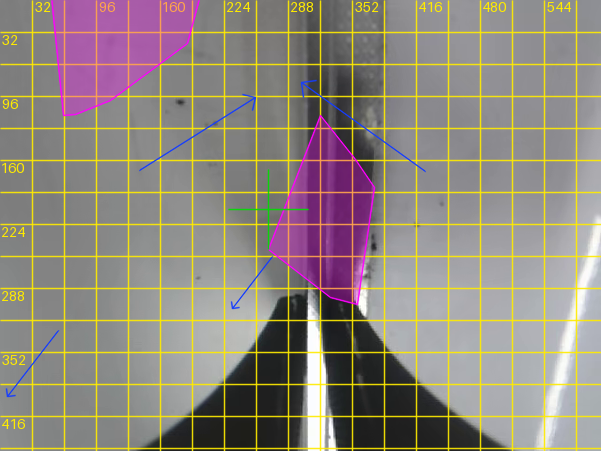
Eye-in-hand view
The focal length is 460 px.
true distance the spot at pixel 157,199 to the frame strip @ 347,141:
4.6 cm.
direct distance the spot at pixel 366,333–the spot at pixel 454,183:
4.0 cm.
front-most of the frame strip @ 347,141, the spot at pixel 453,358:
The frame strip @ 347,141.
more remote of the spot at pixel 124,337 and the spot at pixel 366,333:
The spot at pixel 124,337.
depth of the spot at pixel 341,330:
9.7 cm.
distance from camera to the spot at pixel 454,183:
10.8 cm.
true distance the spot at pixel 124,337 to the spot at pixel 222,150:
5.8 cm.
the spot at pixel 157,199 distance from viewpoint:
10.8 cm.
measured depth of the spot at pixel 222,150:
10.4 cm.
